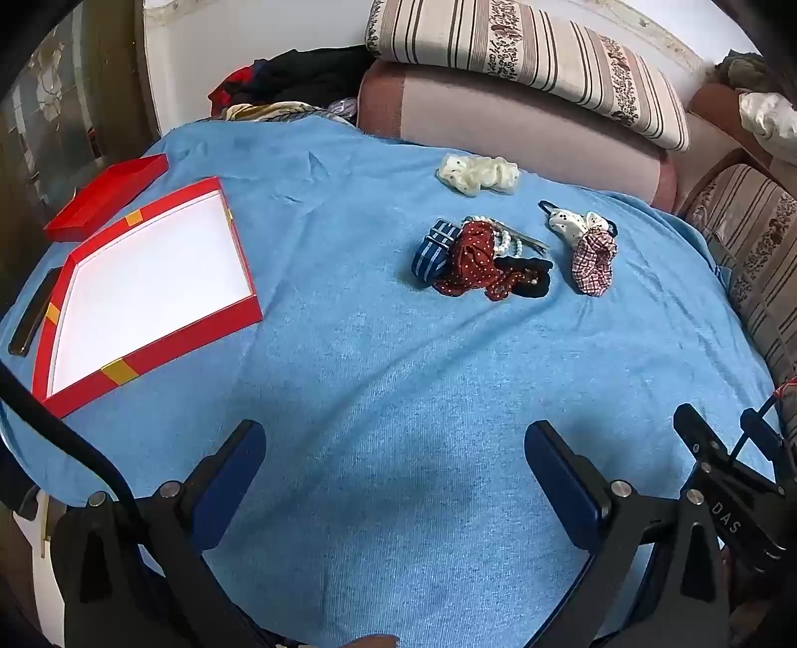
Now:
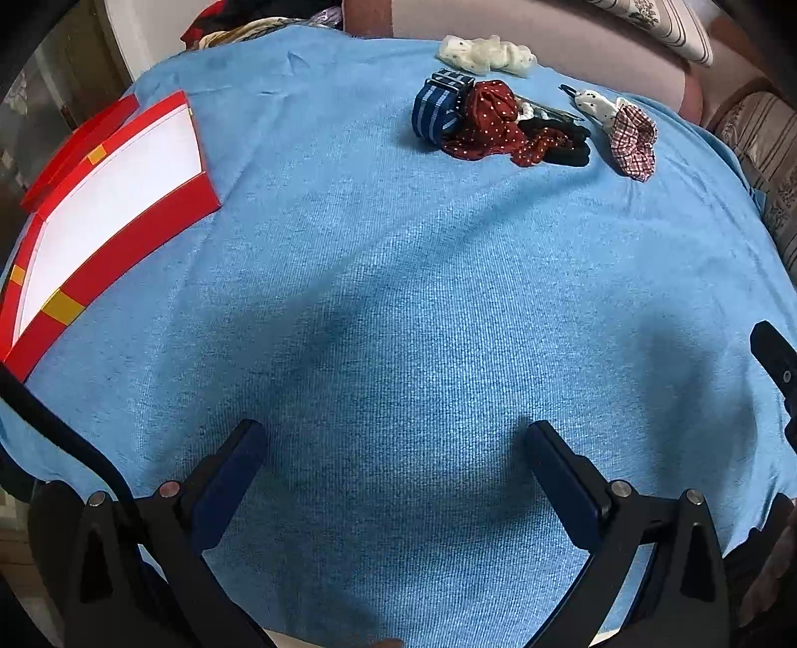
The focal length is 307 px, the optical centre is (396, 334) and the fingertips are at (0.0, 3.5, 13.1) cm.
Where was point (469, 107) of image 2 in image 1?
[456, 258]
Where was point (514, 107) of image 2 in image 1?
[490, 254]
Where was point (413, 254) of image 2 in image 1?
[406, 384]
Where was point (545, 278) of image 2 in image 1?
[496, 398]
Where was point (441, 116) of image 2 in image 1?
[434, 267]
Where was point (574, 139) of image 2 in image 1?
[539, 271]
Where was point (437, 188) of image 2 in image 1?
[425, 325]
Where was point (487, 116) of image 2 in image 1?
[468, 267]
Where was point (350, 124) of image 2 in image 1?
[363, 257]
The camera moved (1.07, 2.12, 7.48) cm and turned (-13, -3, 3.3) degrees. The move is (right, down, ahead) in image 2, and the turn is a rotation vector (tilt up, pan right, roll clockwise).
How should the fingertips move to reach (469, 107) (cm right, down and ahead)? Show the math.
Same point in image 1: (456, 258)
Lens distortion: too large to triangulate
Estimated depth ≈ 14.8 cm
Right of the camera ≈ 4.5 cm
Down from the camera ≈ -14.0 cm
Offset = (right, down, depth) - fingertips = (4.5, -14.0, 14.8) - (0.0, 3.5, 13.1) = (4.5, -17.5, 1.7) cm
Is that point where the fingertips would close? no
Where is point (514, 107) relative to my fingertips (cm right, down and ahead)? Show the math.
Same point in image 1: (490, 254)
Lens distortion: too large to triangulate
Estimated depth ≈ 15.0 cm
Right of the camera ≈ 7.7 cm
Down from the camera ≈ -14.8 cm
Offset = (right, down, depth) - fingertips = (7.7, -14.8, 15.0) - (0.0, 3.5, 13.1) = (7.7, -18.3, 1.9) cm
Is that point where the fingertips would close? no
